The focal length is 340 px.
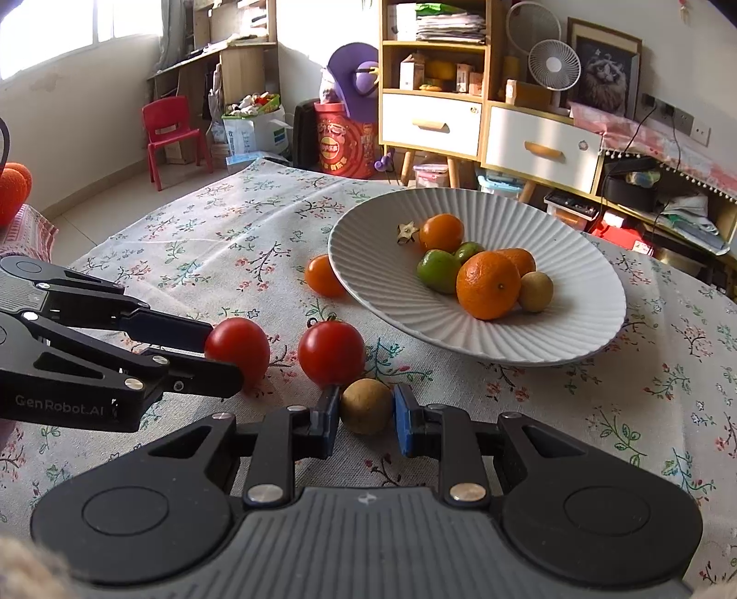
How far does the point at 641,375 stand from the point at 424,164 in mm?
1155

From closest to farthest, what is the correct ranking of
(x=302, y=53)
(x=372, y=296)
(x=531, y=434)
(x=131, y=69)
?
(x=531, y=434), (x=372, y=296), (x=302, y=53), (x=131, y=69)

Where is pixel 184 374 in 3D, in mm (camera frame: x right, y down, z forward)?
(-77, 26, 130)

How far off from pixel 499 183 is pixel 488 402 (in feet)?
3.54

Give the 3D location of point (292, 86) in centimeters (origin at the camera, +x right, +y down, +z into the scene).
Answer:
(-37.6, -116.3, 145.1)

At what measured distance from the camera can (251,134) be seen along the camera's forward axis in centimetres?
135.2

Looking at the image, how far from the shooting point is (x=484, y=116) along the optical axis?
2.901 feet

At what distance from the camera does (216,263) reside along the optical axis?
0.28 meters

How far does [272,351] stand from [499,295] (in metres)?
0.14

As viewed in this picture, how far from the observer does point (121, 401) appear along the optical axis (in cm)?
8.8

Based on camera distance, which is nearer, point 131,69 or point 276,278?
point 276,278

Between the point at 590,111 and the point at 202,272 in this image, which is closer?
the point at 202,272

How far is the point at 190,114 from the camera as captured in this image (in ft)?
5.17

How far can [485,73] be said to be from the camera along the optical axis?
0.80 meters

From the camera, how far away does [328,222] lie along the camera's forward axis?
0.33 m

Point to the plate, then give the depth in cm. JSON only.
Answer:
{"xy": [576, 332], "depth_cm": 17.0}

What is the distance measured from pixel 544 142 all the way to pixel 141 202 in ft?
5.65

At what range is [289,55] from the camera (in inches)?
52.91
